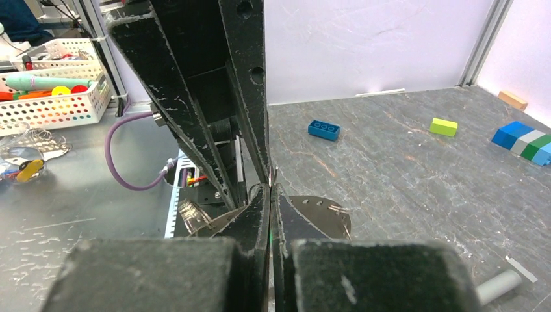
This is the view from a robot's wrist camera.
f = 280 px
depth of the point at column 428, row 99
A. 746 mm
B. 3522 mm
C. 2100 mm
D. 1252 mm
A

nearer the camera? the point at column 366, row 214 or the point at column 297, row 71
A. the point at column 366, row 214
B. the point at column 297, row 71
A

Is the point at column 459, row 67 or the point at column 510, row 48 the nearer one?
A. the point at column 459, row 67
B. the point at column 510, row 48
B

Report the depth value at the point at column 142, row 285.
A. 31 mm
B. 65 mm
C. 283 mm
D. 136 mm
A

